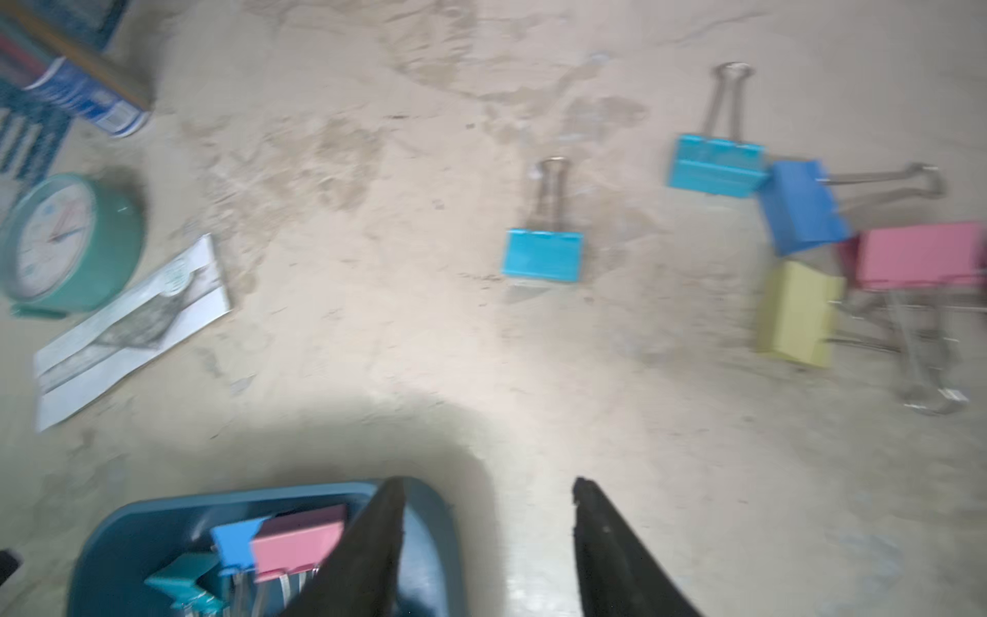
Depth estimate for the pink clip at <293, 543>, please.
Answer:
Approximately 217 mm.
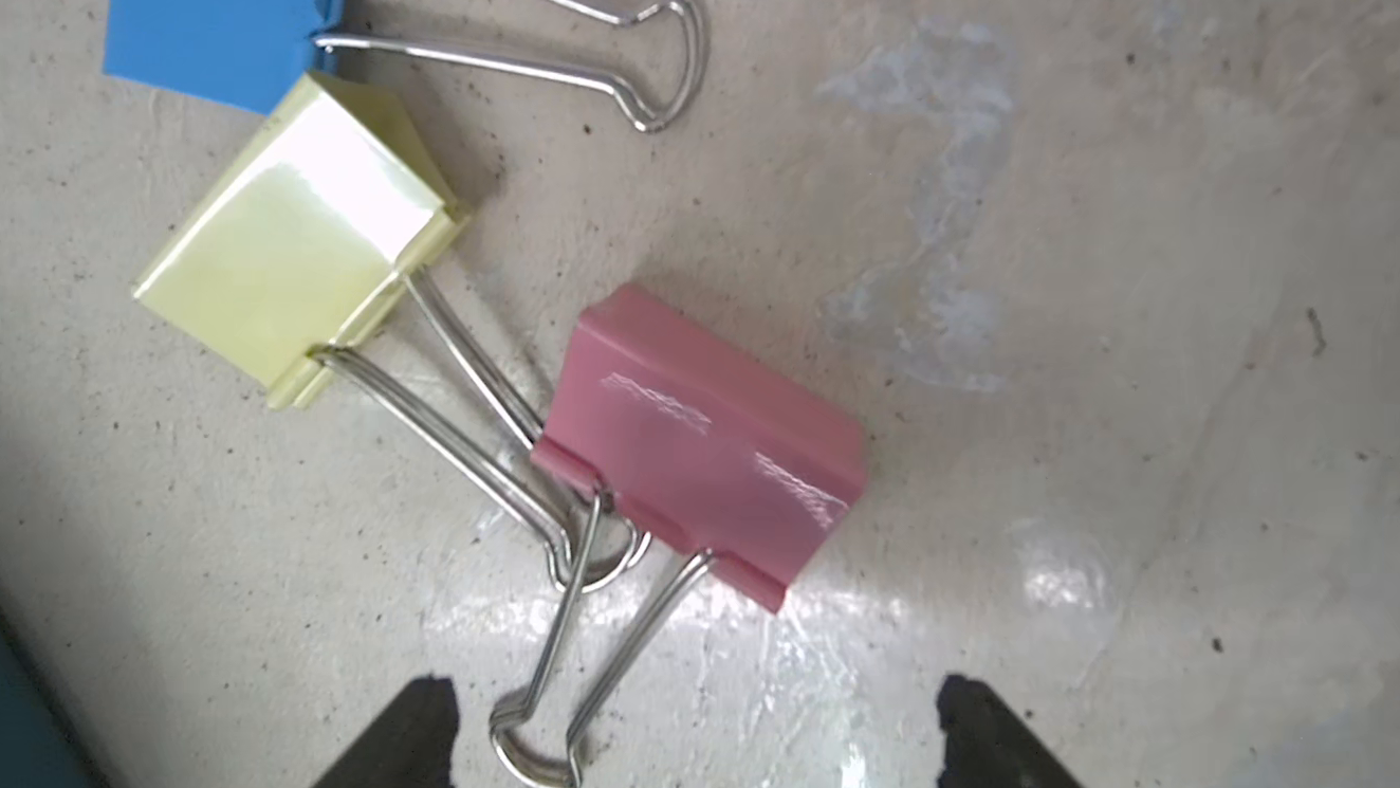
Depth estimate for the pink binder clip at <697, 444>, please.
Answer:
Approximately 118 mm.
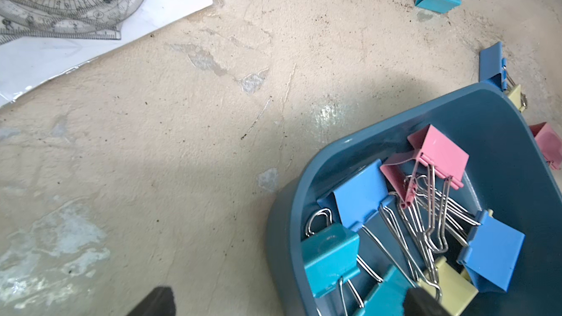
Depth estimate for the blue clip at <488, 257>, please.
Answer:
Approximately 212 mm.
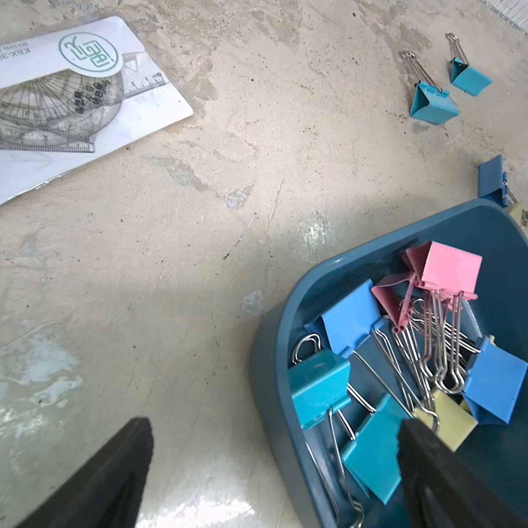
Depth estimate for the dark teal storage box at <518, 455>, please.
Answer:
Approximately 196 mm.
